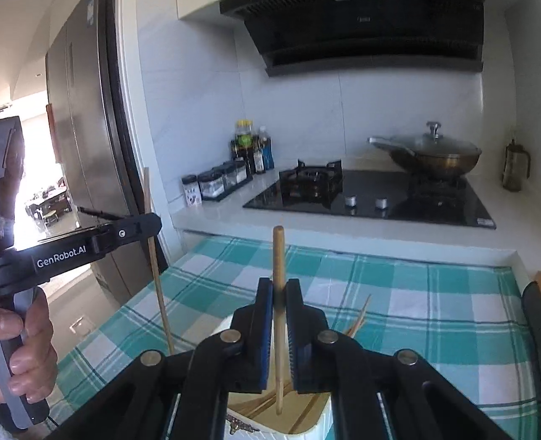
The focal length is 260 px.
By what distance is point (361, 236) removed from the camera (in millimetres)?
573

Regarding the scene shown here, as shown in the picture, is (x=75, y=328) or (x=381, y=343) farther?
(x=75, y=328)

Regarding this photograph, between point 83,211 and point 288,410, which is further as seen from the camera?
point 83,211

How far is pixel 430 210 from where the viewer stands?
61.3 centimetres

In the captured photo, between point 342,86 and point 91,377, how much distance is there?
1.237m

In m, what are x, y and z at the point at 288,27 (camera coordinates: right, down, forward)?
(0.063, -0.707, 0.754)

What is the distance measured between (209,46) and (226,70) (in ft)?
0.505

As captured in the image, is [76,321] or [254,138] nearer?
[254,138]

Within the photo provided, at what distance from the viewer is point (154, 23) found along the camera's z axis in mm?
639

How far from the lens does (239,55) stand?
1076 mm

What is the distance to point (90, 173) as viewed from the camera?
977 millimetres

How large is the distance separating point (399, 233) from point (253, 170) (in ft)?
2.486

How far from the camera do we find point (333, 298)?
48.4cm

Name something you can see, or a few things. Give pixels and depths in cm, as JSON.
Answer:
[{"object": "fridge", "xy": [84, 128], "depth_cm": 86.1}, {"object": "lidded wok", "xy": [433, 155], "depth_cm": 55.9}, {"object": "black gas hob", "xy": [366, 195], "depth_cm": 76.9}]

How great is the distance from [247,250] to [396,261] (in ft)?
1.252

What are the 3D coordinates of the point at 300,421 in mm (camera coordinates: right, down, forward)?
(34, 240, 238)

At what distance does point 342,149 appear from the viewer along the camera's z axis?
1.073m

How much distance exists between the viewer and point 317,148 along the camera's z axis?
1125 millimetres
